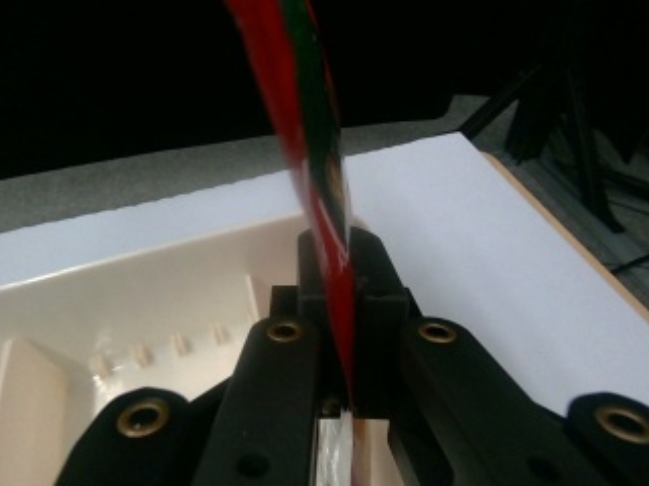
Can you tell me which is farther away, the spot at pixel 173,270 or the spot at pixel 366,349? Answer in a sentence.
I'd go with the spot at pixel 173,270.
How far off is the spot at pixel 566,154 from whoever took this picture? Answer in a sentence.
The camera is 1327mm from the spot at pixel 566,154.
Depth reading at the spot at pixel 57,428? Answer in a sentence.
That's 238mm.
how far away is the spot at pixel 55,229 from the spot at pixel 554,148
Answer in a sentence.
I'd say 1380mm.
